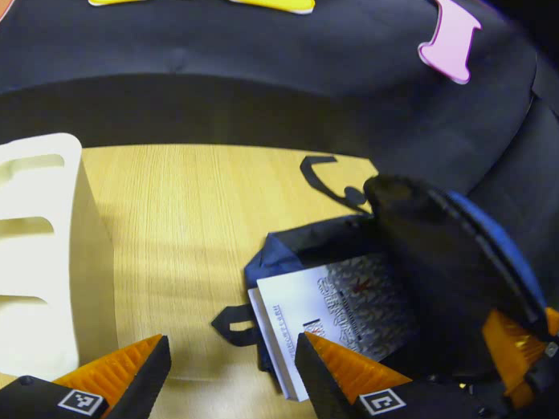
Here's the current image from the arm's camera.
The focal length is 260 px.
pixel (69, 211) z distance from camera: 0.127 metres.
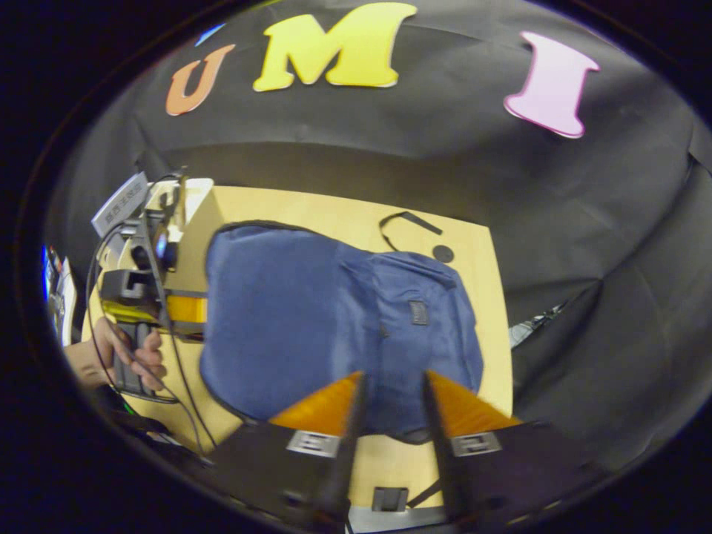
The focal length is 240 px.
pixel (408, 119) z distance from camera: 0.416 metres.
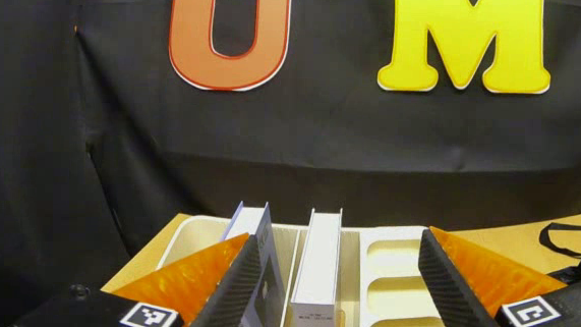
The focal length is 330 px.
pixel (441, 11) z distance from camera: 0.489 metres.
